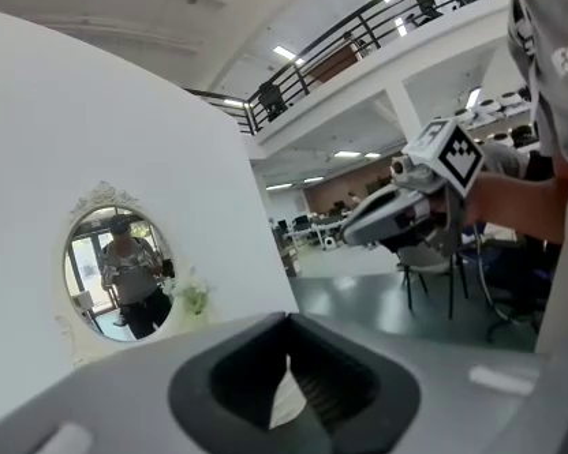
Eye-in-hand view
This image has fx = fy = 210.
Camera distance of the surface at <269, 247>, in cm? roughly 145.7 centimetres
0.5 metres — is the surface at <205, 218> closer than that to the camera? no
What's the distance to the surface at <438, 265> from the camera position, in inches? roughly 59.8 inches
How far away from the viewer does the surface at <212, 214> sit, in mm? roughly 1155 millimetres
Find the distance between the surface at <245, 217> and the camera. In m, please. roughly 1.354 metres
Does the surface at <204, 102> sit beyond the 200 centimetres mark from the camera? no
